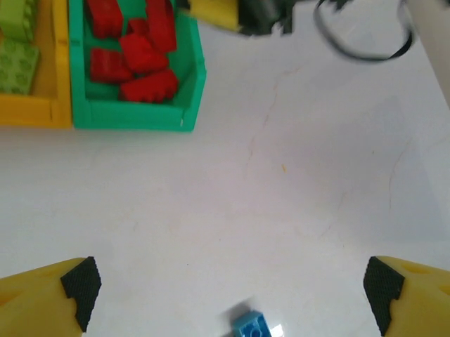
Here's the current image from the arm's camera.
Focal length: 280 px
What lateral direction should the gripper take to retreat from the green container at column 97, row 108?
Answer:
right
Which object is more distant from the gripper's fingertips, the light blue lego at column 250, row 324 or the lime green lego at column 19, row 57?
Answer:
the lime green lego
Taking the lime green lego at column 19, row 57 as the starting point, is the green container at column 97, row 108 up or down in the frame?
Answer:
down
